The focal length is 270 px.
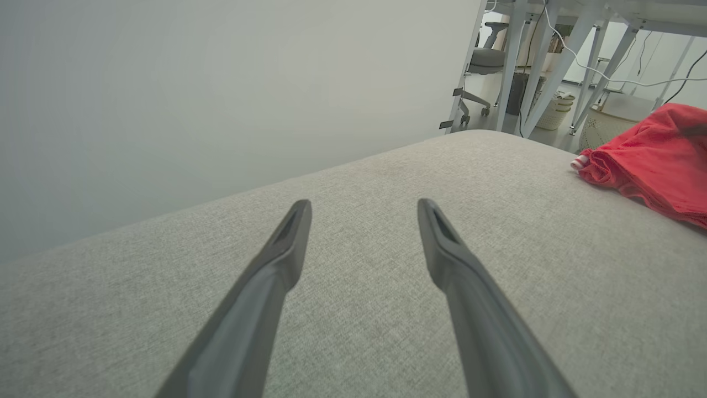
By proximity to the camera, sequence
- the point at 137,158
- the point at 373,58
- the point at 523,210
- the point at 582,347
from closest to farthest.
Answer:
the point at 582,347 < the point at 523,210 < the point at 137,158 < the point at 373,58

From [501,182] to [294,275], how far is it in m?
0.314

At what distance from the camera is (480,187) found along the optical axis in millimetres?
304

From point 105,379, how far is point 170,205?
374 mm

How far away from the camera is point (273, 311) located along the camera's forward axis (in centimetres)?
6.9

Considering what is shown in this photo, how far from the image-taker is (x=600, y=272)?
19.7cm

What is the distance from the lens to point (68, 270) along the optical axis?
0.536 ft

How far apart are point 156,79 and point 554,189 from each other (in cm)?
52.5

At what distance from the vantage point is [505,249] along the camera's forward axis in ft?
0.691

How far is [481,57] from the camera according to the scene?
1317mm

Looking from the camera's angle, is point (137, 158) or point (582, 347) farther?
point (137, 158)

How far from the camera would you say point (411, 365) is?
12.8 centimetres

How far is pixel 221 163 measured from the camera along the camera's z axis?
453mm

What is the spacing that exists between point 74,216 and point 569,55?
1.310 m

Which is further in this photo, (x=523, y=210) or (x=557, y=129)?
(x=557, y=129)

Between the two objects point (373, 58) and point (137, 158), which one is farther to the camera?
point (373, 58)

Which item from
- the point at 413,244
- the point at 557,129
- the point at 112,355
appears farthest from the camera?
the point at 557,129

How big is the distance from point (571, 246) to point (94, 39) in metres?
0.536

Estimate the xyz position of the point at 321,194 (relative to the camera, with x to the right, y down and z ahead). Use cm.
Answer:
(-3.1, 0.5, 26.7)

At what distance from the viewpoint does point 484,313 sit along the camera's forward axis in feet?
0.211

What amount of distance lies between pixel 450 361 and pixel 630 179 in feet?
1.182

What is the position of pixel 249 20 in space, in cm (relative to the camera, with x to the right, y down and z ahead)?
(-14.8, -24.4, 38.1)

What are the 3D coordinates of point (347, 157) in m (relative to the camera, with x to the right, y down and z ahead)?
(-0.011, -0.075, 0.622)
